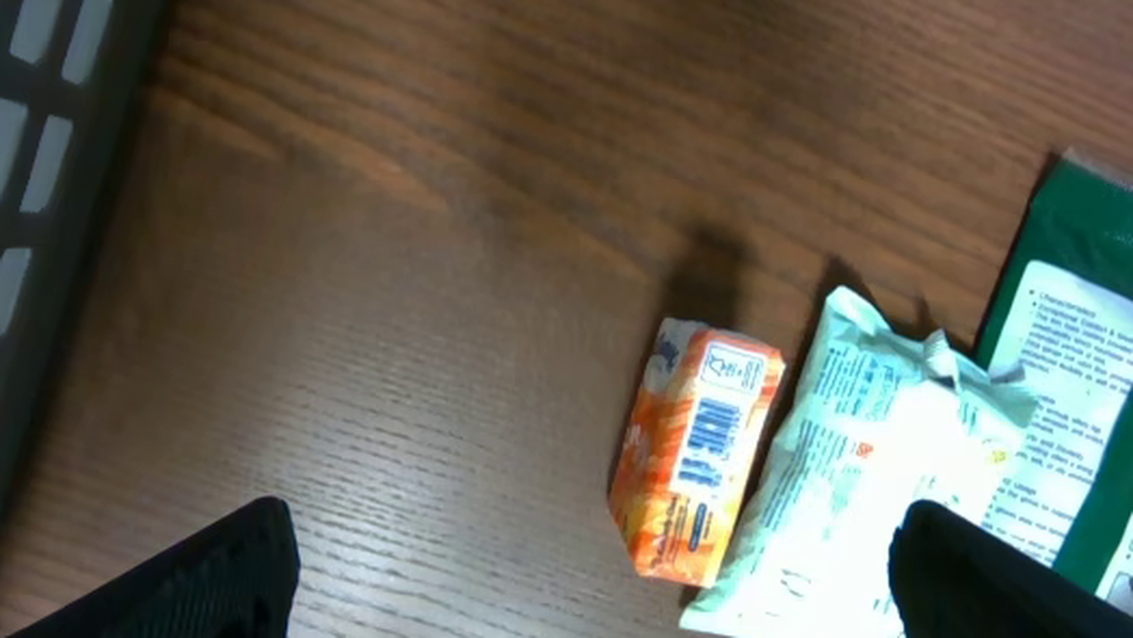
Prompt: To push the pale green pouch seen at (902, 431) off the farther of the photo's left and right edges, which side of it do I poke, right or left?
Response: Right

Prompt: What sign is the pale green pouch seen at (902, 431)'s horizontal offset from centre if leftward counts as positive, negative or positive?
Response: Negative

